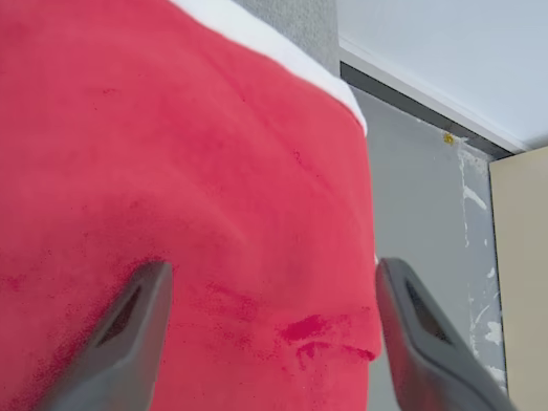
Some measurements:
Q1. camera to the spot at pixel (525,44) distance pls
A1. 26.9 inches.

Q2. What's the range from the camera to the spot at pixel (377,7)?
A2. Looks like 25.1 inches.

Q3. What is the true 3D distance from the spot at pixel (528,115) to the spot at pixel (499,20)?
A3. Just about 10.3 inches.

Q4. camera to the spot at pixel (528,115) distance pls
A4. Its depth is about 33.5 inches.

